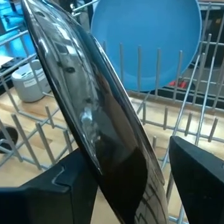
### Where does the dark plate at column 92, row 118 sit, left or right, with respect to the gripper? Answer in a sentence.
In the photo, the dark plate at column 92, row 118 is found to the left of the gripper.

